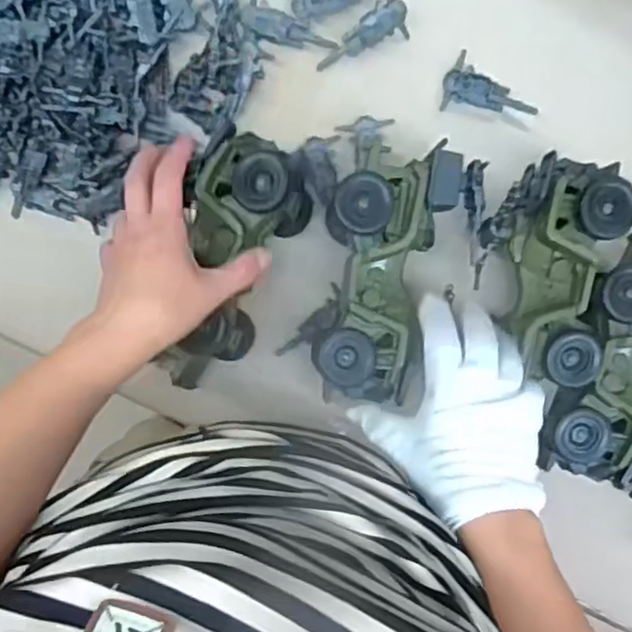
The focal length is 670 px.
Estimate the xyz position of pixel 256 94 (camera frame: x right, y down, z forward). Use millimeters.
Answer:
(-50, -173, 586)

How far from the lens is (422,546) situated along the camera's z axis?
34.2cm

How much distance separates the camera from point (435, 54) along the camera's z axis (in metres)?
0.594

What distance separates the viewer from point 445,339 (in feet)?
1.574

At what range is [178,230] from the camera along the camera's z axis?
1.529 ft

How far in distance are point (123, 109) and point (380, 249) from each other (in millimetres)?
227

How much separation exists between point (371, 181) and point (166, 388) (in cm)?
23.8

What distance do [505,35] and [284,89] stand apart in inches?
7.16

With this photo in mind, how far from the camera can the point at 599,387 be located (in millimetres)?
534

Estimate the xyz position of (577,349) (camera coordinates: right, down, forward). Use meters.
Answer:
(0.201, 0.031, 0.523)

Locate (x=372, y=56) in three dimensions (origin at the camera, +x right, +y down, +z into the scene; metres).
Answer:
(0.045, -0.202, 0.593)

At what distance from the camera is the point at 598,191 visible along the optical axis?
0.525 m

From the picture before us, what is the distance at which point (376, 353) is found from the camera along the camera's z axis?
0.523 metres

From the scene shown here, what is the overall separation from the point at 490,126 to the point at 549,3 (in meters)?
0.103

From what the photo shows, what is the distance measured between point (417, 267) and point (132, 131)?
25.4cm

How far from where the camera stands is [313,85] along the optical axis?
1.940ft

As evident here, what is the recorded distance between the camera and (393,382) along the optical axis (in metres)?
0.513
